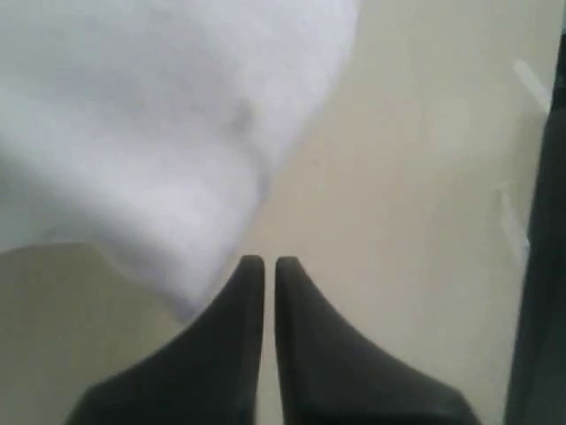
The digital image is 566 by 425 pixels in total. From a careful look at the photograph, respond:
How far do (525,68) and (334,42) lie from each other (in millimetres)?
193

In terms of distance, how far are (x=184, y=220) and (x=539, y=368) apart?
0.240 meters

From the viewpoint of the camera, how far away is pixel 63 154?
5.06 inches

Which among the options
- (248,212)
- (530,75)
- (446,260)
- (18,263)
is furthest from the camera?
(530,75)

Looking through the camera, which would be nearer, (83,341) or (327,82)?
(83,341)

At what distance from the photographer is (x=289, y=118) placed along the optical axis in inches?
7.19

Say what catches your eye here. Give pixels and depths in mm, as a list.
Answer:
- T-shirt (160,133): 149 mm

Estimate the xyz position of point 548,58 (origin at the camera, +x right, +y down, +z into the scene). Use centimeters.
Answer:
(21.1, -10.6, 34.7)

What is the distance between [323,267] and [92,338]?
9.2 centimetres

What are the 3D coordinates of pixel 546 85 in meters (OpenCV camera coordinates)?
(0.203, -0.082, 0.338)

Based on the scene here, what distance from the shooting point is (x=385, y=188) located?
0.213 meters

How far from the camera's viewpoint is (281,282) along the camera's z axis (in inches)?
3.98

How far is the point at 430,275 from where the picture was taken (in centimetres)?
22.5

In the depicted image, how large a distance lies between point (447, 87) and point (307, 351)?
225 millimetres

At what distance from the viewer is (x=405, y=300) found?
0.691 feet

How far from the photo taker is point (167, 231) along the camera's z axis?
141 millimetres

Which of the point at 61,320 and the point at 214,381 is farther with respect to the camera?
the point at 61,320

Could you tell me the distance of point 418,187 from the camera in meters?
0.228
